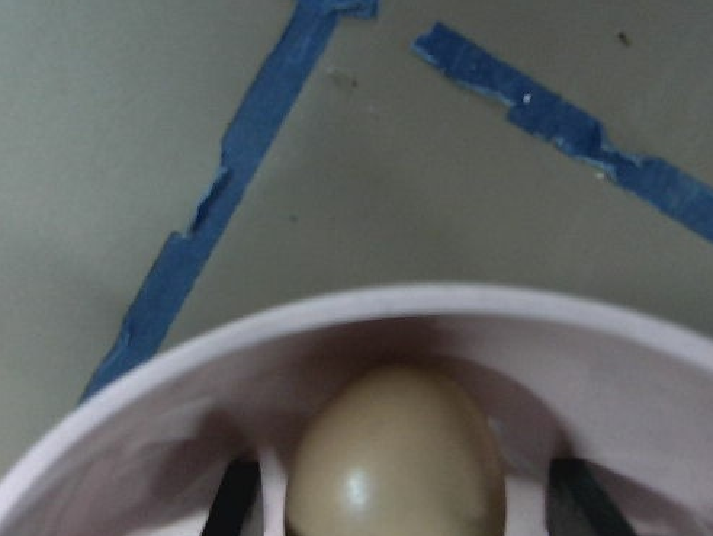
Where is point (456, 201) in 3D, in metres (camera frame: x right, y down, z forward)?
(0.022, -0.015, 0.146)

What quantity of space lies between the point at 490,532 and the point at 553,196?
0.070 metres

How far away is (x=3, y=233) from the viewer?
0.488 feet

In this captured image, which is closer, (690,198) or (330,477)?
(330,477)

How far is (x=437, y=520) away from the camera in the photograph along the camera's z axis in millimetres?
120

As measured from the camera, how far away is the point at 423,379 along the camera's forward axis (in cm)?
13.2

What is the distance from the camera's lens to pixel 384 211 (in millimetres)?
147

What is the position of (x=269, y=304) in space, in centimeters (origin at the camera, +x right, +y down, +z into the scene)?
(-2.0, 0.8, 15.1)

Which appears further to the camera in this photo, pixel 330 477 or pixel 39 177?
pixel 39 177

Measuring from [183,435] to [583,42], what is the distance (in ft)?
0.394

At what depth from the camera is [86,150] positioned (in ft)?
0.478

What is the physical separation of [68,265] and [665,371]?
5.21 inches

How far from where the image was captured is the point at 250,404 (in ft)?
0.477

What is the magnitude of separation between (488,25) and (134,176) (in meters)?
0.083

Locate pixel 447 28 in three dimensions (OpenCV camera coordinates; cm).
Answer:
(1.9, -5.1, 14.1)

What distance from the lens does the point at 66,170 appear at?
0.481 feet

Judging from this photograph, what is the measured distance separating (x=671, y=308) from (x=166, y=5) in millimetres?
128

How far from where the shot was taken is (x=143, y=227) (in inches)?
5.84

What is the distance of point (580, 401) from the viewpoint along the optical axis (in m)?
0.143

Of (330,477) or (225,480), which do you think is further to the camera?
(225,480)

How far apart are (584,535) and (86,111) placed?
0.432 feet
